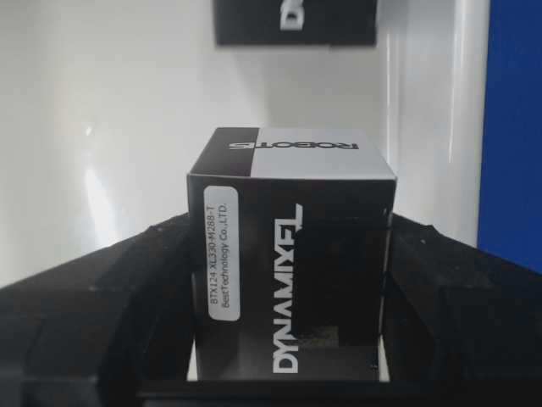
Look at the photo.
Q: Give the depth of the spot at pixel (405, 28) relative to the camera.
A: Approx. 20.9cm.
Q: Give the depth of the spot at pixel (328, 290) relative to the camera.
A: Approx. 12.9cm.
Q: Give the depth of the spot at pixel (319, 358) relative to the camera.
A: Approx. 13.5cm.
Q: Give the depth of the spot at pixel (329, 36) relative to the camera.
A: Approx. 16.3cm.
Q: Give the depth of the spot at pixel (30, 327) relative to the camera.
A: Approx. 8.1cm.
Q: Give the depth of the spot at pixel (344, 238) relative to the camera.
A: Approx. 12.4cm.
